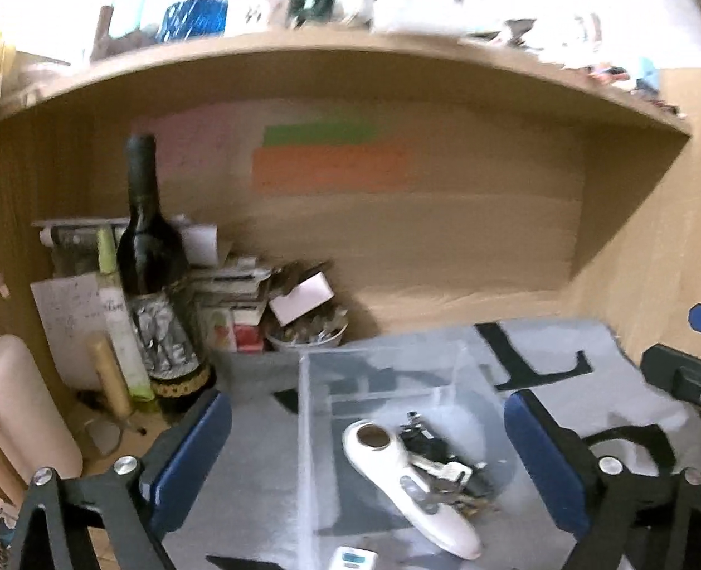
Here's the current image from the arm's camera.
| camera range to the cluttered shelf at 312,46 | 187 millimeters |
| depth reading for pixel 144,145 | 231 millimeters |
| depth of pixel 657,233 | 318 millimeters |
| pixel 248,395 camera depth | 348 millimeters |
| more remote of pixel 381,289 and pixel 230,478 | pixel 381,289 |
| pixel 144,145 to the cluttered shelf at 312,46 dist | 159 millimeters |
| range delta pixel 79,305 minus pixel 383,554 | 98 millimeters |
